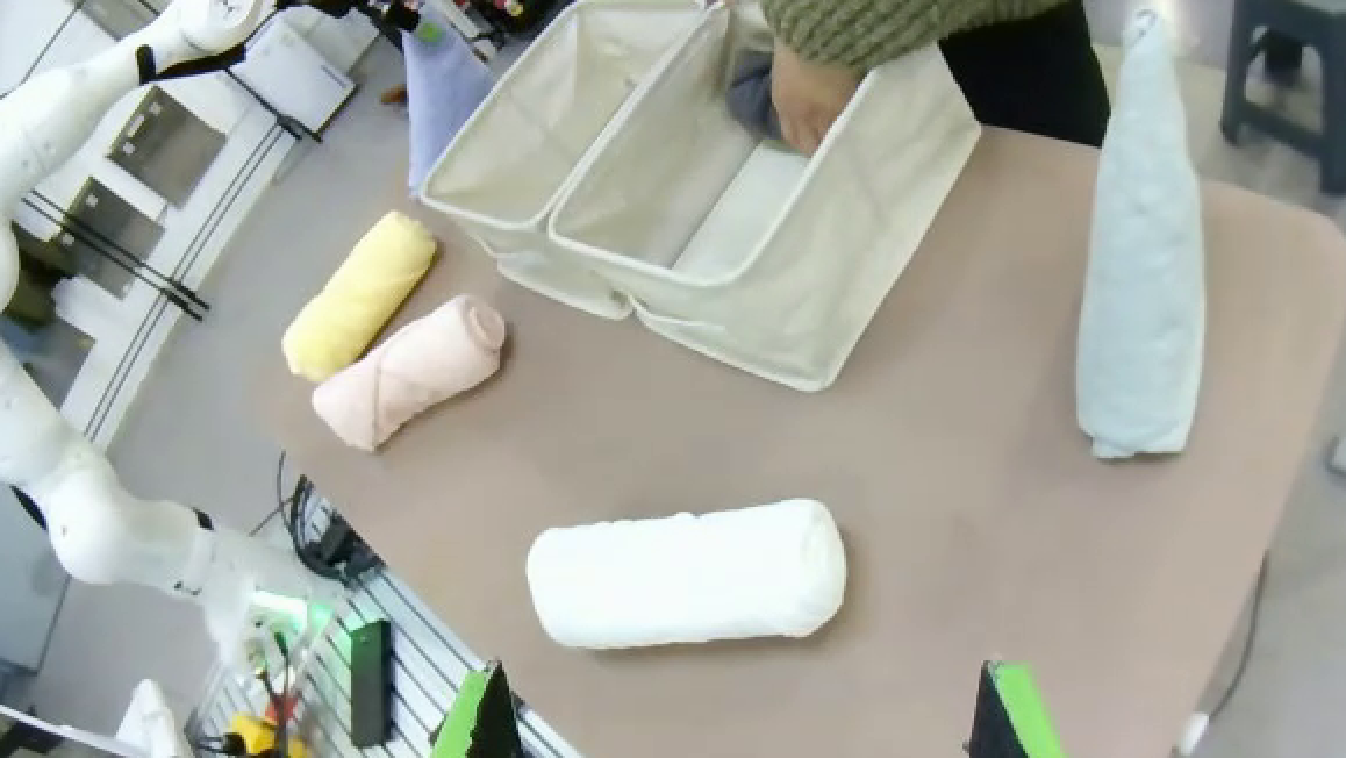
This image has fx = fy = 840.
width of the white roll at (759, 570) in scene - 0.081 m
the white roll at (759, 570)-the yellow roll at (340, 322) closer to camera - the white roll
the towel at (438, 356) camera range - 0.774 m
